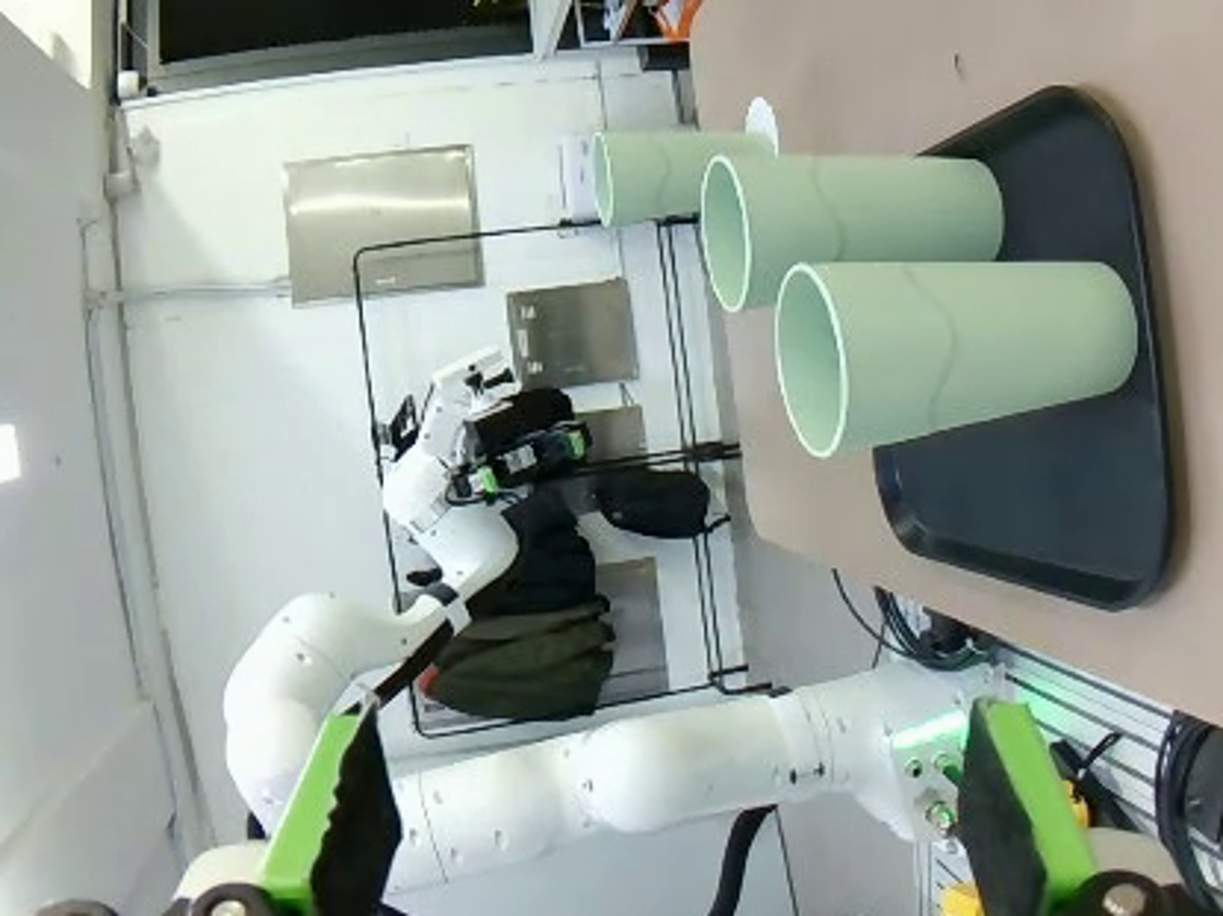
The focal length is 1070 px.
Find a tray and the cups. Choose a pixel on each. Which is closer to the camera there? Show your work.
Tray: pixel (1056, 496), depth ≈ 56.6 cm
Cups: pixel (953, 354), depth ≈ 44.3 cm
Depths: 44.3 < 56.6
Closer to the camera: cups
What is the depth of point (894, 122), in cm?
70.1
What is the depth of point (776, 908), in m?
4.708
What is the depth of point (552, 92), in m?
4.257
